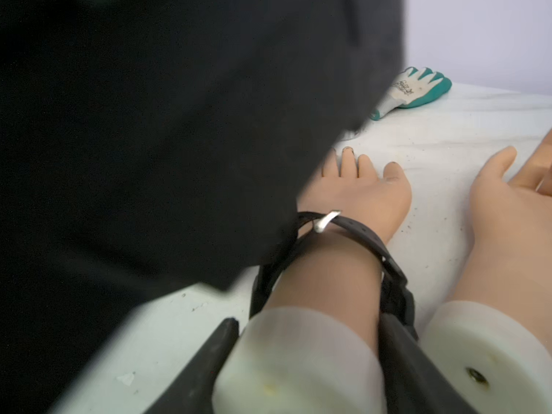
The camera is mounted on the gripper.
Q1. Is the teal glove left or right of the robot hand?
A1. right

Q2. If the hand keeps moving straight where it points, how far until the fingertips are level with the teal glove? (in centimeters) Leave out the unit.
A2. 39.2

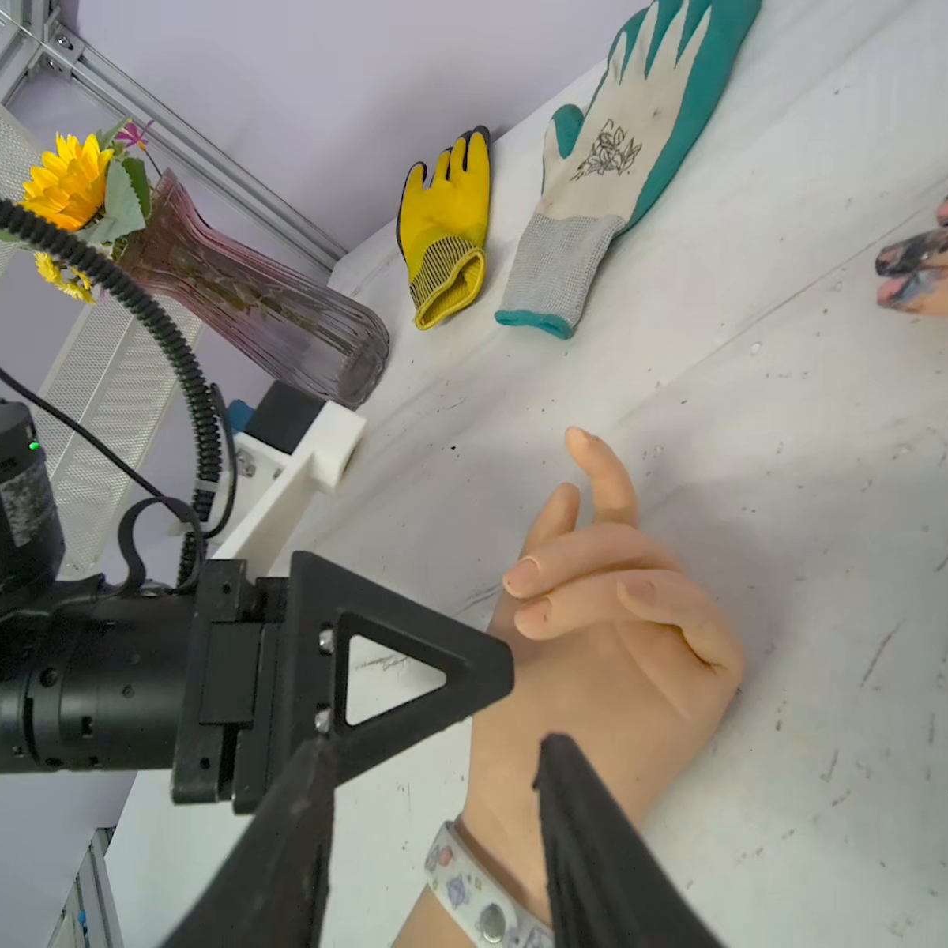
Q3. Is the teal glove seen at (x=610, y=169) left or right of the robot hand?
A3. right

Q4. If the hand keeps moving straight where it points, how far until the fingertips are level with the teal glove seen at (x=610, y=169)? (in centimeters) Leave out the unit.
A4. 29.9

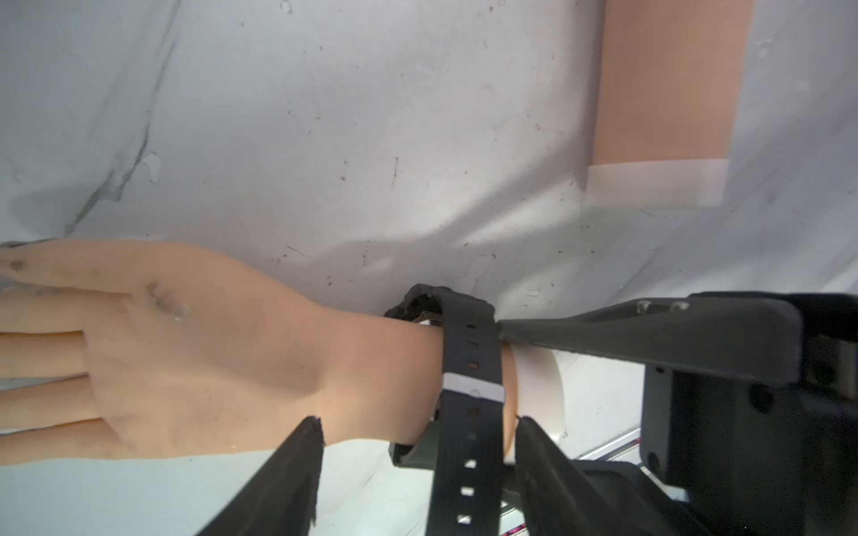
Q5. Is the black watch left or right of the robot hand?
A5. right

Q6. If the hand keeps moving straight where it points, how far until the fingertips are level with the skin-coloured mannequin forearm seen at (x=203, y=354)? (in centimeters) Leave out the unit.
A6. 1.7

